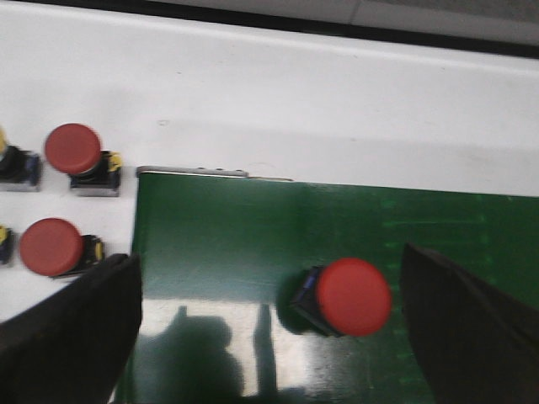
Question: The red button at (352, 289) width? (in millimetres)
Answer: About 36 millimetres.

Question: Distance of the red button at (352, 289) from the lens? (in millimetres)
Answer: About 202 millimetres.

